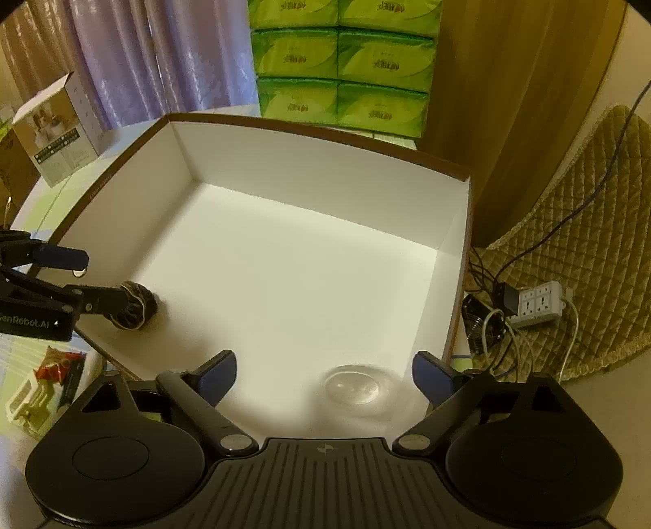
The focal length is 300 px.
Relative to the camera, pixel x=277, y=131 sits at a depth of 267 millimeters.
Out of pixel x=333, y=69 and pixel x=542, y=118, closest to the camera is pixel x=333, y=69.
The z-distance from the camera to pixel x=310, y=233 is 336 millimeters.
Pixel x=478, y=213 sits 749 millimeters from the camera.
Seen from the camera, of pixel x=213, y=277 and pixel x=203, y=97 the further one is pixel x=203, y=97.
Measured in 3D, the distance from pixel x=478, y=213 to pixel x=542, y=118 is 335 millimeters.
